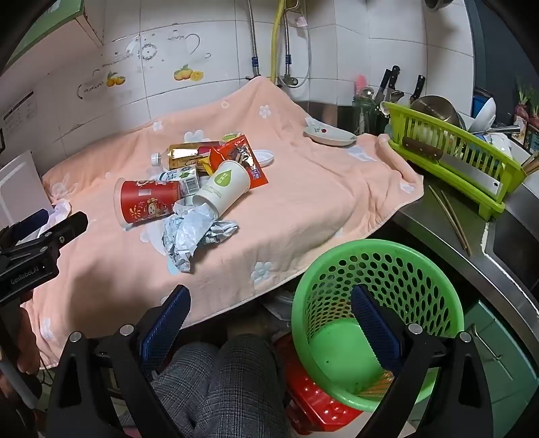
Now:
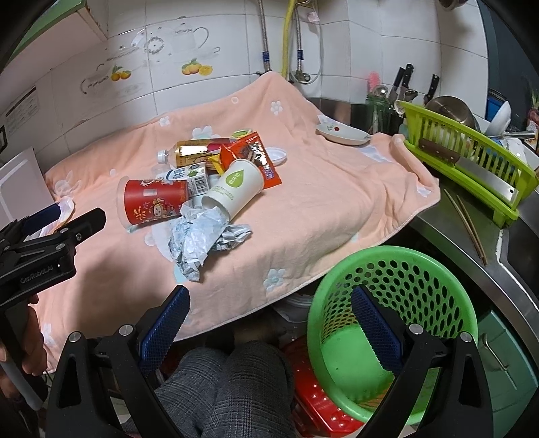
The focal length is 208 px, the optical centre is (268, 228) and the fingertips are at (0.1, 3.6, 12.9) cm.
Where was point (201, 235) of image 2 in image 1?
[191, 228]
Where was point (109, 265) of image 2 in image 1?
[107, 261]
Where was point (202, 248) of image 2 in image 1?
[192, 240]
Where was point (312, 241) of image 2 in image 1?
[296, 235]
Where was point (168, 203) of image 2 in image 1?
[161, 202]
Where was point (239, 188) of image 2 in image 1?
[227, 187]
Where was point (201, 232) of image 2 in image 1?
[192, 226]
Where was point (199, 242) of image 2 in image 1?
[190, 234]
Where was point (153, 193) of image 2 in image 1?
[147, 193]
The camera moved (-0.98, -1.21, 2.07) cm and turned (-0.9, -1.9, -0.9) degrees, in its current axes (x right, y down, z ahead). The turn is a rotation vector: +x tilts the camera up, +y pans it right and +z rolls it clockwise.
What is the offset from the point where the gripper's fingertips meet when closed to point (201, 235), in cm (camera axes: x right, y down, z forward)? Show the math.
Match in image 1: (191, 228)
Lens distortion: too large to triangulate
Depth by eye ≈ 21.3 cm
Right of the camera ≈ -7.1 cm
Down from the camera ≈ 0.7 cm
Offset = (right, down, depth) - fingertips = (-7.1, 0.7, 21.3) - (0.1, 3.6, 12.9) = (-7.2, -2.9, 8.4) cm
Would the fingertips close on that exact spot? no
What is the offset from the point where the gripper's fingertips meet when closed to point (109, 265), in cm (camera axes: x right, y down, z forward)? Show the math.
Match in image 1: (107, 261)
Lens distortion: too large to triangulate
Depth by eye ≈ 24.5 cm
Right of the camera ≈ -24.1 cm
Down from the camera ≈ 5.5 cm
Offset = (right, down, depth) - fingertips = (-24.1, 5.5, 24.5) - (0.1, 3.6, 12.9) = (-24.2, 1.9, 11.6) cm
Would the fingertips close on that exact spot? no
